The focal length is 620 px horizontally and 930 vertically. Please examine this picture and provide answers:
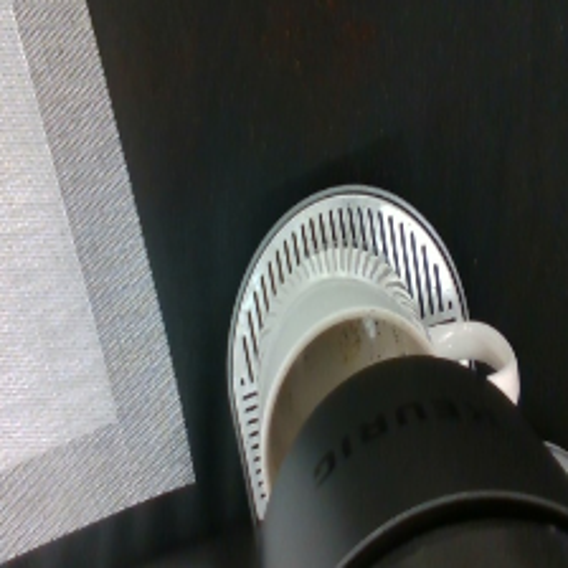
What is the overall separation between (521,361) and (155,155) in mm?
248

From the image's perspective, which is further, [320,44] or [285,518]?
[320,44]

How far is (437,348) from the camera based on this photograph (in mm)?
356

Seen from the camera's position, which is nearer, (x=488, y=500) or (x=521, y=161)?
(x=488, y=500)

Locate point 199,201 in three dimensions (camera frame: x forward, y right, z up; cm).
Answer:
(38.7, -5.9, 3.5)

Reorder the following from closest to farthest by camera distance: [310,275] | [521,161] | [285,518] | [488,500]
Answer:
1. [488,500]
2. [285,518]
3. [310,275]
4. [521,161]

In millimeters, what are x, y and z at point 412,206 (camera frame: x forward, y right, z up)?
(390, 74, 33)

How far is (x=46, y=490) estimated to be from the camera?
1.360 feet

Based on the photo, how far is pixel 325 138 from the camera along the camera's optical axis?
0.38 m

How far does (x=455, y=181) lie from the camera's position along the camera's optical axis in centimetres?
38.9

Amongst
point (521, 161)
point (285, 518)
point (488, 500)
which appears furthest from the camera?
point (521, 161)

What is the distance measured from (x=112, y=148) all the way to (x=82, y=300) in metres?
0.07

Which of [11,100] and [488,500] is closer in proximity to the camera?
[488,500]

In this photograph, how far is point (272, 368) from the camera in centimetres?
31.2

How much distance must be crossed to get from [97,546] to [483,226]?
28.8 centimetres

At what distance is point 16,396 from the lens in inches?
15.94

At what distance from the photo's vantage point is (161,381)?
0.40 m

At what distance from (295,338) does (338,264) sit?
69mm

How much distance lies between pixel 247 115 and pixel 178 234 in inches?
2.58

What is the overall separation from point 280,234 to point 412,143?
0.09m

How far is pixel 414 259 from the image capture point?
1.224 ft

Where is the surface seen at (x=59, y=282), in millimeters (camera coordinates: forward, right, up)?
(394, -147, 1)

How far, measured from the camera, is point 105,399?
40.6 cm
